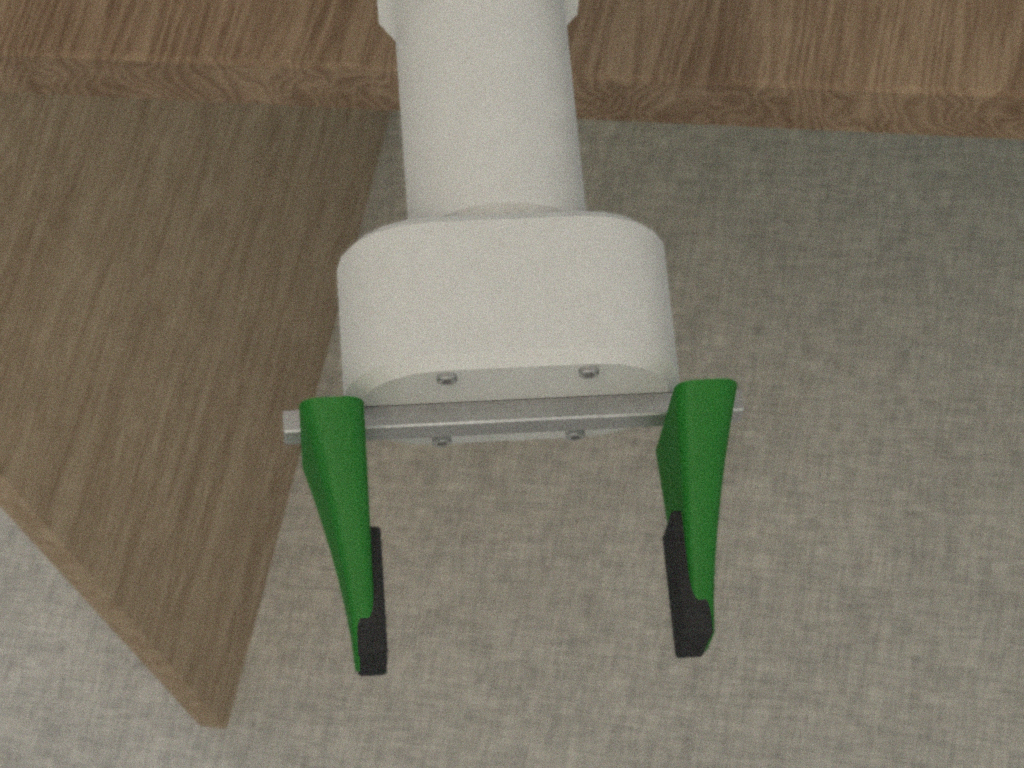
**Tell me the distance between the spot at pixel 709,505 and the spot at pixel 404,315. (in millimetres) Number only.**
85

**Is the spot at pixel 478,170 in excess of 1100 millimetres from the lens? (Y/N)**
N

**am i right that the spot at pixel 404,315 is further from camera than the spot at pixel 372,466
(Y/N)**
N

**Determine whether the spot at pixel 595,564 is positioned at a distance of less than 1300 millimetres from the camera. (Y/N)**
N

